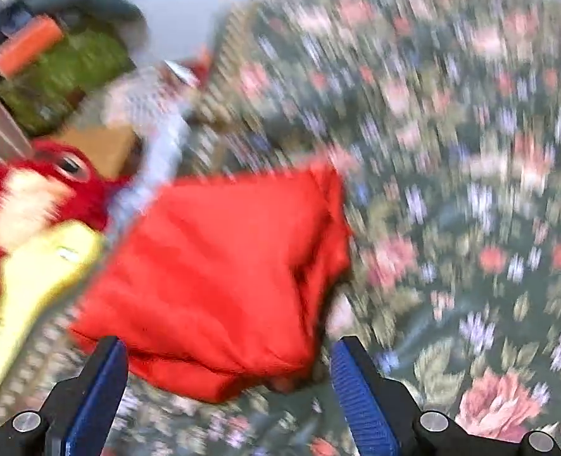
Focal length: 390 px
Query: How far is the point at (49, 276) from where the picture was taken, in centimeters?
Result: 42.0
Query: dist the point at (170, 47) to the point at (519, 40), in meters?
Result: 1.476
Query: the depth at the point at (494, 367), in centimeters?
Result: 22.4
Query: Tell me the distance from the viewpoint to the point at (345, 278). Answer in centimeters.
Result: 33.8
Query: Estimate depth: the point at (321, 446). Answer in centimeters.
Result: 24.0
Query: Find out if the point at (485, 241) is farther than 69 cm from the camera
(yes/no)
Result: no
